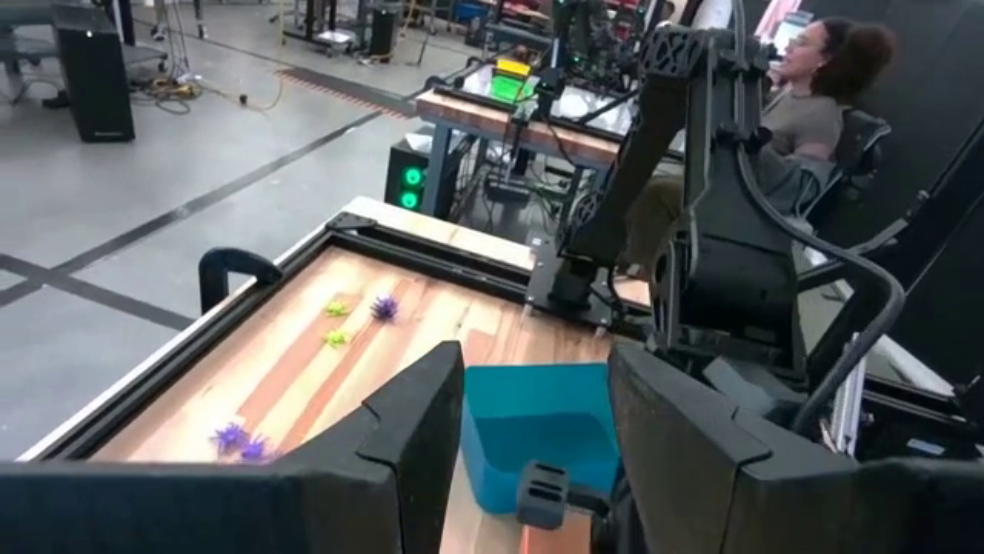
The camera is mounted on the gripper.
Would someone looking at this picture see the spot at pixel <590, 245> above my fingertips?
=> Yes.
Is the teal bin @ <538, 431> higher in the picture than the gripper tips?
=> No.
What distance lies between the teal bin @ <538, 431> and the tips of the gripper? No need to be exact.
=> Around 45 cm to the teal bin @ <538, 431>.
